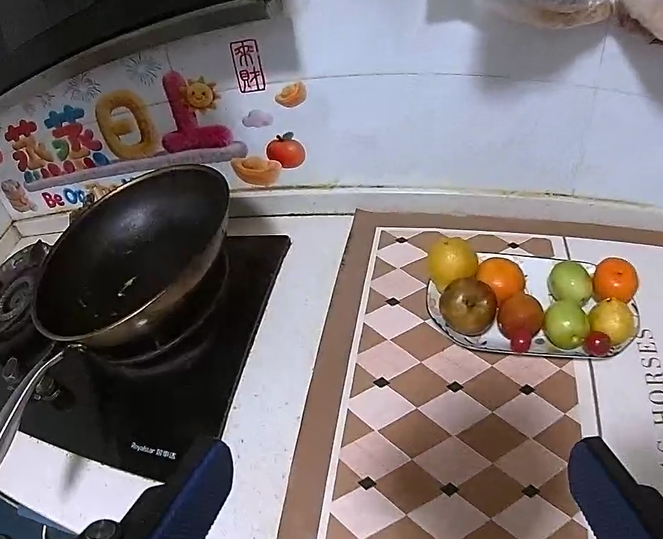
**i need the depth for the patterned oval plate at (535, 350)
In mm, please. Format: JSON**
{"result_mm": 450}

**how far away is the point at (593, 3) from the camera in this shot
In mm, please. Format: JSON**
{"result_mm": 335}

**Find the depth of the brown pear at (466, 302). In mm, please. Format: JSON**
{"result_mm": 451}

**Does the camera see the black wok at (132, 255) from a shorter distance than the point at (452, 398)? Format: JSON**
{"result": false}

